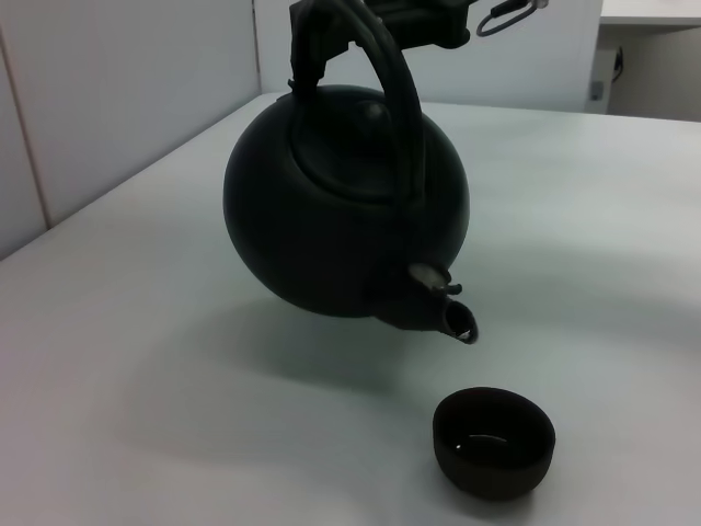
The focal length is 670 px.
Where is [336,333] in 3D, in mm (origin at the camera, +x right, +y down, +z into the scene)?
(-4, 41, 400)

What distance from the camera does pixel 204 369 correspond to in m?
0.374

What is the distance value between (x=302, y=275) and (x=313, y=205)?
34 mm

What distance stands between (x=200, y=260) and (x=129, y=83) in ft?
0.717

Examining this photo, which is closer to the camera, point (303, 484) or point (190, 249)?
point (303, 484)

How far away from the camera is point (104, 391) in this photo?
0.360 m

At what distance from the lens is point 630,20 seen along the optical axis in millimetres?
1532

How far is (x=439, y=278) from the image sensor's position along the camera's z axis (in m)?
0.287

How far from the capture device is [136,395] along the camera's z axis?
35.7 centimetres

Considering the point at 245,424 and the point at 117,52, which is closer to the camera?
the point at 245,424

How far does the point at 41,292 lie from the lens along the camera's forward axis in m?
0.450

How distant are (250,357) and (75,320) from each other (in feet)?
0.398

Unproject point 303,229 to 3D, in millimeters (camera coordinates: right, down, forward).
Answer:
(-18, -17, 307)

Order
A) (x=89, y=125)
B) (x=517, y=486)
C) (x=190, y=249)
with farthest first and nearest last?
(x=89, y=125)
(x=190, y=249)
(x=517, y=486)

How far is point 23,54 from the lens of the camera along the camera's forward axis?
19.03 inches

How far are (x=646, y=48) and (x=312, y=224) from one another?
156.7 cm

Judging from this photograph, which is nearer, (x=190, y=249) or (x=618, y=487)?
(x=618, y=487)

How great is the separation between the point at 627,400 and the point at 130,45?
1.627 ft

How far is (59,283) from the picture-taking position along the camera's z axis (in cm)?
46.0

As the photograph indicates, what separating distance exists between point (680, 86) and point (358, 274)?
5.262 feet

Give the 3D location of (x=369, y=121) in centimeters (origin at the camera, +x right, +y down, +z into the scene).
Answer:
(1.3, -7.0, 32.2)

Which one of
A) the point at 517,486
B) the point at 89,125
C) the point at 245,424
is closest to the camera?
the point at 517,486

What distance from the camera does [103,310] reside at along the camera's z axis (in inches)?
16.87
